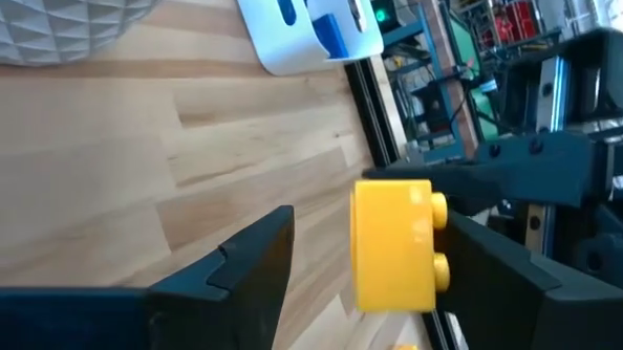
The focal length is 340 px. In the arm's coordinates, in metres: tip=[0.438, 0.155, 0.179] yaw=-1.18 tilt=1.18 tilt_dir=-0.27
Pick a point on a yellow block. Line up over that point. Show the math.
Yellow block: at (402, 271)
Spot straight below the gripper: (97, 277)
Error right in the picture ~ -0.015 m, ignoring height (the point only appears right of the landing spot because of the viewpoint)
Error up in the picture ~ -0.019 m
Picture right, in the arm's axes = (cos(yaw), sin(yaw)) = (cos(-1.18), sin(-1.18)) = (0.381, -0.925)
Picture up, in the arm's axes = (-sin(yaw), cos(yaw)) = (0.925, 0.381)
Move = error right * picture right + error up * picture up = -0.015 * (0.381, -0.925) + (-0.019) * (0.925, 0.381) = (-0.023, 0.007) m
Target = tip + move = (0.438, 0.155) + (-0.023, 0.007) = (0.415, 0.162) m
Length of the move = sqrt((-0.023)**2 + 0.007**2) = 0.024 m
Lined up to begin with (within 0.02 m)? 0.024 >= 0.02, so no
